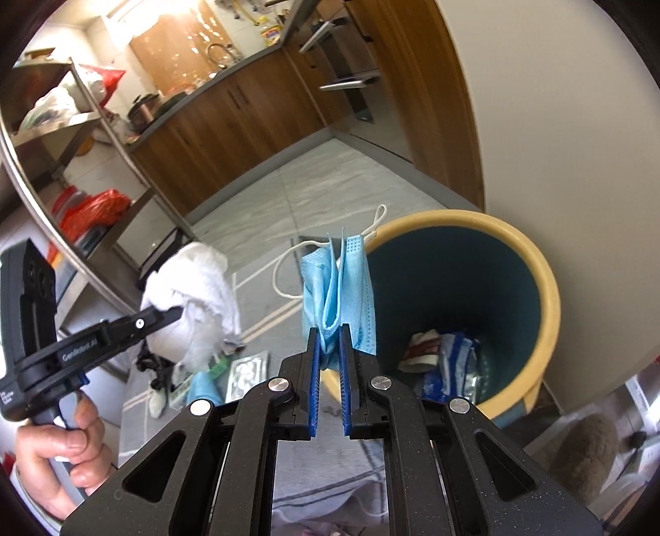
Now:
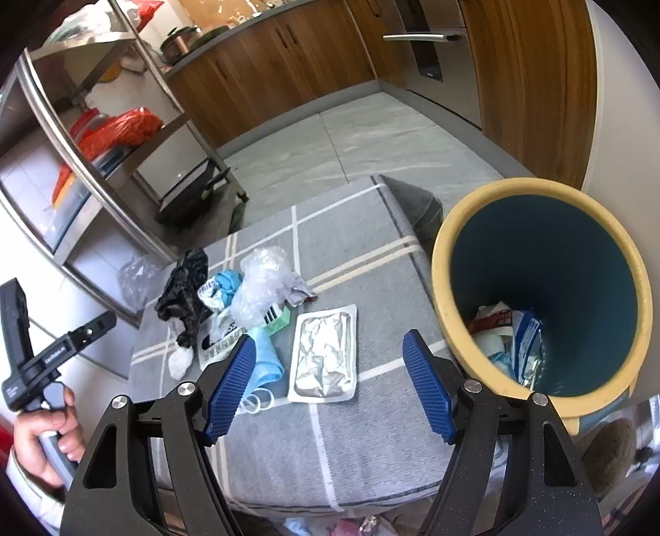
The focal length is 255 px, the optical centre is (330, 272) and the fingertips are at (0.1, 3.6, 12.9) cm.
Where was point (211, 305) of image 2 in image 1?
[172, 357]
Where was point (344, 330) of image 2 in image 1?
[258, 370]
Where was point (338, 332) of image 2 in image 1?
[253, 372]
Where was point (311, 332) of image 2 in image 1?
[238, 373]
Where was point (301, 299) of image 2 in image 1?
[233, 348]
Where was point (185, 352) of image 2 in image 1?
[159, 395]
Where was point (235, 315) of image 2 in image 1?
[188, 364]
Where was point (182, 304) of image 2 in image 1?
[152, 357]
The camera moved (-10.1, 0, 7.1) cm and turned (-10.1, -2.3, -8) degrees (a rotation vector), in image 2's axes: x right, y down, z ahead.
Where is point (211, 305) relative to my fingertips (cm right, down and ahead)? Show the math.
Match in image 1: (172, 357)
Lens distortion: too large to triangulate
Depth ≈ 26.6 cm
Right of the camera ≈ -13.6 cm
Down from the camera ≈ 3.8 cm
Offset = (right, down, depth) − fingertips = (-13.6, 3.8, 26.6) − (0.1, 3.6, 12.9) = (-13.7, 0.2, 13.7) cm
If I closed now, would that point be between the fingertips? no
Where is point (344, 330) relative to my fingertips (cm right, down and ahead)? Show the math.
Match in image 1: (258, 370)
Lens distortion: too large to triangulate
Depth ≈ 23.4 cm
Right of the camera = (x − centre x) × depth / focal length = (344 − 330) × 23.4 / 255 = 1.3 cm
Down from the camera = (y − centre y) × depth / focal length = (330 − 272) × 23.4 / 255 = 5.3 cm
Offset = (right, down, depth) − fingertips = (1.3, 5.3, 23.4) − (0.1, 3.6, 12.9) = (1.2, 1.7, 10.5) cm
If I closed now, would that point be between the fingertips? no
